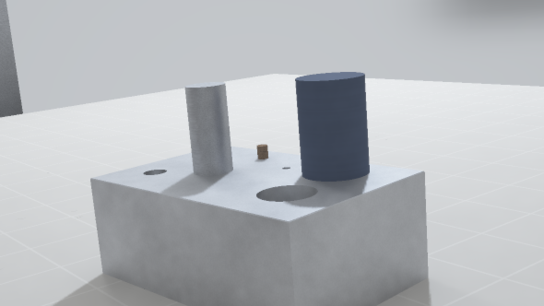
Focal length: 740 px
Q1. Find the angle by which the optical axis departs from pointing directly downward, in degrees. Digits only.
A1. 78

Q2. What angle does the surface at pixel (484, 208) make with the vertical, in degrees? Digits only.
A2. 90

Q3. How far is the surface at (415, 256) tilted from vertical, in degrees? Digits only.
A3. 0

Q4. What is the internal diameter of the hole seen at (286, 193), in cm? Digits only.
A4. 3.3

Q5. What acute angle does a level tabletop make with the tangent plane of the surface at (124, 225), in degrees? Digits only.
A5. 90

